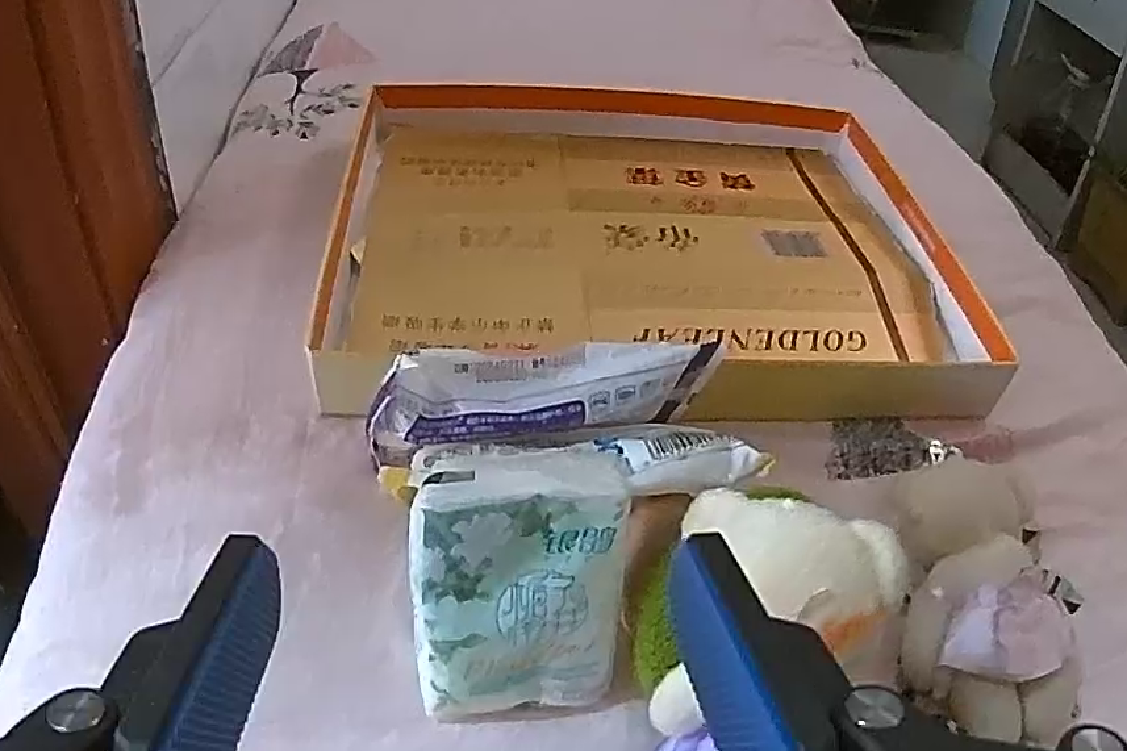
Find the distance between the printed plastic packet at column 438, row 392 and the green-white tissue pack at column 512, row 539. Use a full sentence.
As the crow flies, the printed plastic packet at column 438, row 392 to the green-white tissue pack at column 512, row 539 is 2.4 in.
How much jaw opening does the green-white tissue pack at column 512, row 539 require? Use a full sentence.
In reality, the green-white tissue pack at column 512, row 539 is 2.2 in wide.
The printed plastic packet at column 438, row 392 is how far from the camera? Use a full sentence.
The range from the camera to the printed plastic packet at column 438, row 392 is 9.7 in.
